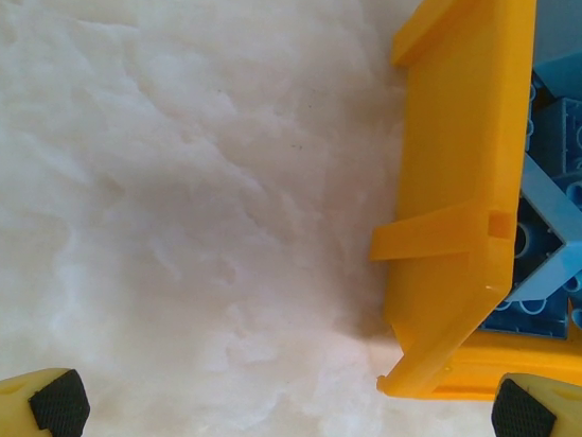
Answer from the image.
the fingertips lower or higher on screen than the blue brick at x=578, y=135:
lower
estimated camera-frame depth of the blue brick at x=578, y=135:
18.3 centimetres
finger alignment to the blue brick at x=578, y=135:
right: 12.9 centimetres / up: 3.3 centimetres
